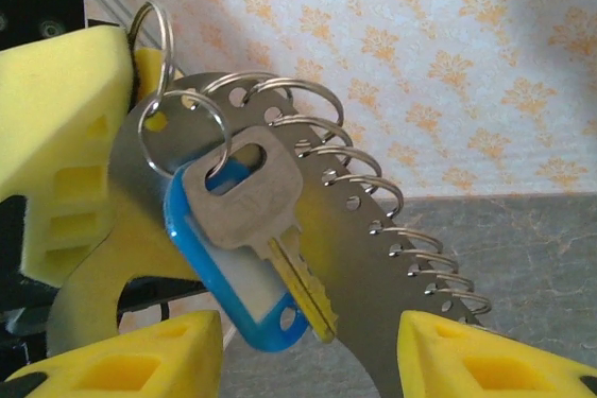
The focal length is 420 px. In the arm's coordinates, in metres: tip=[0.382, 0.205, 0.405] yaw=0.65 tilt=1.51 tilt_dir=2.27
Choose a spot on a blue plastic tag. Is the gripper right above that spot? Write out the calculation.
Blue plastic tag: pixel (233, 290)
Spot straight below the gripper: (311, 329)
Gap right in the image ≈ -0.005 m
Gap up in the image ≈ -0.001 m
Image right, in the arm's axes = (cos(yaw), sin(yaw)) = (cos(0.65), sin(0.65)) = (0.796, 0.605)
Image up, in the arm's axes = (-sin(yaw), cos(yaw)) = (-0.605, 0.796)
Move = gap right × image right + gap up × image up = -0.005 × (0.796, 0.605) + (-0.001) × (-0.605, 0.796) = (-0.003, -0.004) m
New position = tip + move = (0.382, 0.205) + (-0.003, -0.004) = (0.379, 0.201) m
Length of the move = √((-0.003)² + (-0.004)²) = 0.005 m
Lined up (within 0.02 m)? 0.005 < 0.02, so yes
